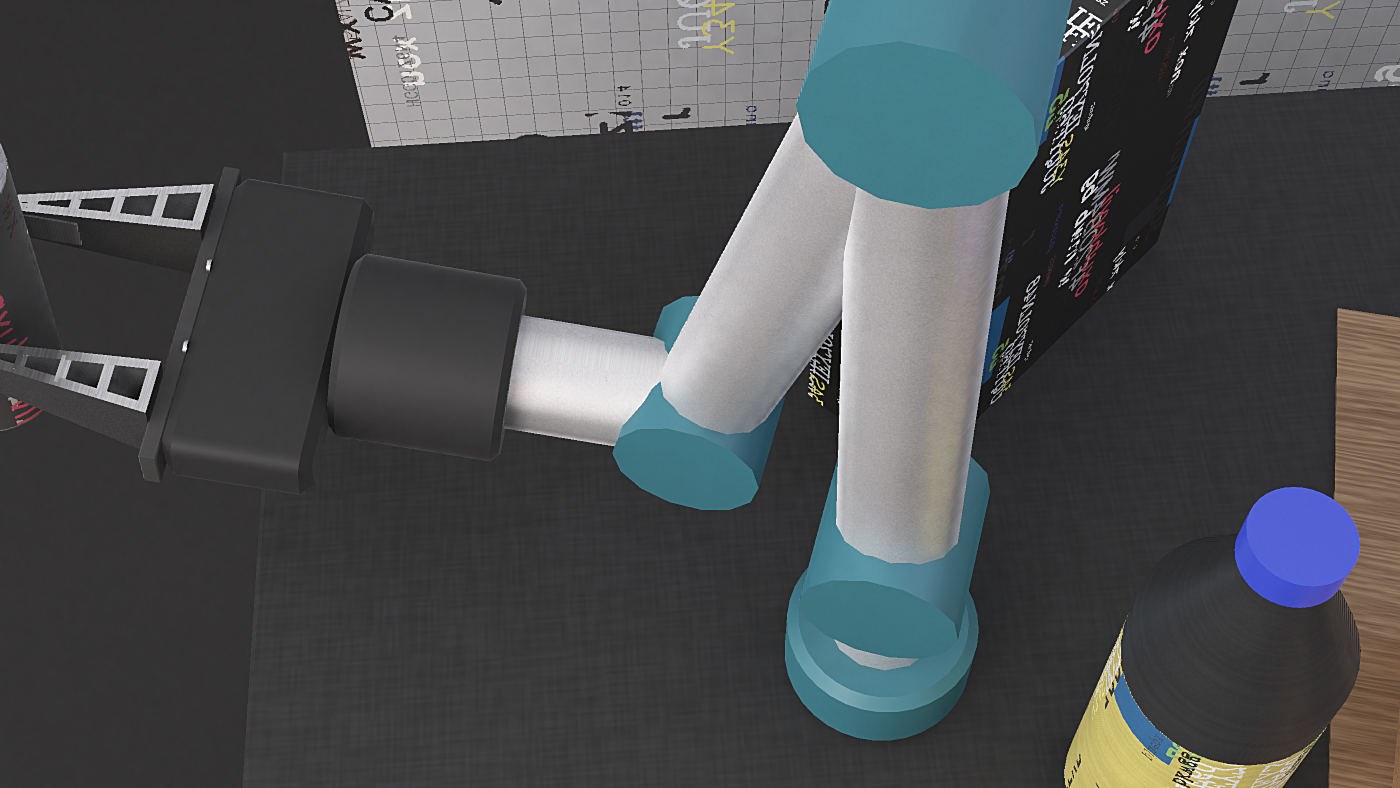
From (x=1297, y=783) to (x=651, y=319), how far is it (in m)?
0.315

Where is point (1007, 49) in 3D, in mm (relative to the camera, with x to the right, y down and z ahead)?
(64, -72, 382)

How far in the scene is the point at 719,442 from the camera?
24.57 inches

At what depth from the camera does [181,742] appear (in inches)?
62.06

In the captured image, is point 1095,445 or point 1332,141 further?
point 1332,141

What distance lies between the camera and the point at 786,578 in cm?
71.4

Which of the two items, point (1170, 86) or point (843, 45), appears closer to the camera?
point (843, 45)

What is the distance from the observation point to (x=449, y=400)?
62.3 cm

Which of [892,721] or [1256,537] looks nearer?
[1256,537]

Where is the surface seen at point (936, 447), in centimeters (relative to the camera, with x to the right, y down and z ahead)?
(6.8, 1.5, 52.7)

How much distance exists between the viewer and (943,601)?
58.7 cm

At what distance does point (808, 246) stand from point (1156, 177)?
11.78 inches

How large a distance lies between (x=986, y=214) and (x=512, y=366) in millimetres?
236

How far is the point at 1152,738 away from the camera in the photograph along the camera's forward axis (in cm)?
55.6

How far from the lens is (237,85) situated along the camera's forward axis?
6.476ft

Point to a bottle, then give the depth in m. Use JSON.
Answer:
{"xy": [1228, 656], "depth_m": 0.516}

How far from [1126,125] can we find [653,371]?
19.3 cm

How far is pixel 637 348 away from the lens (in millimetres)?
644
